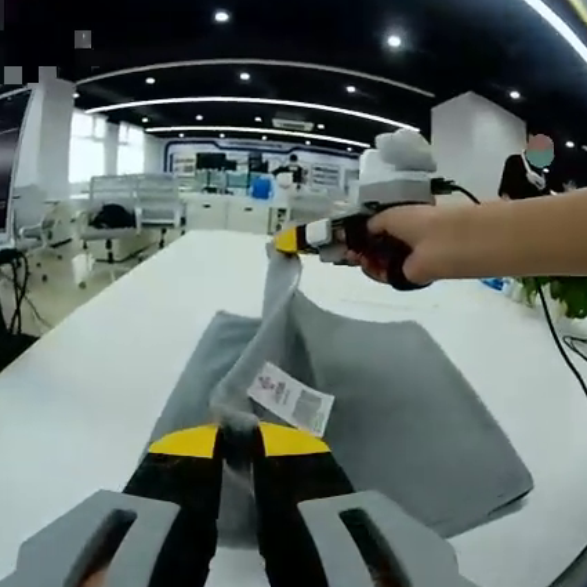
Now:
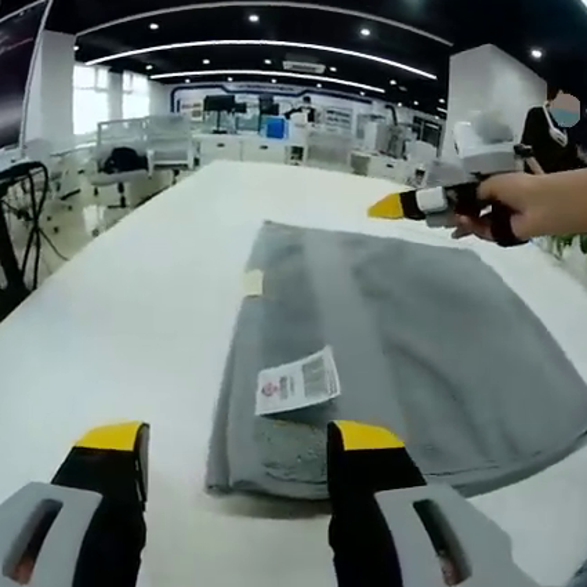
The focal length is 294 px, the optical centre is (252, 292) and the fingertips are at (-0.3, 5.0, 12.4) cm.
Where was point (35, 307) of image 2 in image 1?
[25, 370]
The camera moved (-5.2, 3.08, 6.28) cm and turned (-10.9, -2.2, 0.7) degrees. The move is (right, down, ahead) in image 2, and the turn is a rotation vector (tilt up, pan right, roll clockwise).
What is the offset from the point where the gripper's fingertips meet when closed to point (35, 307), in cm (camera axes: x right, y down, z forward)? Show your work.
Match in image 1: (25, 370)
Lens distortion: too large to triangulate
Estimated depth ≈ 21.4 cm
Right of the camera ≈ -19.8 cm
Down from the camera ≈ 1.3 cm
Offset = (right, down, depth) - fingertips = (-19.8, 1.3, 21.4) - (-0.3, 5.0, 12.4) = (-19.5, -3.7, 9.0) cm
Would closing now pinch that exact spot? no
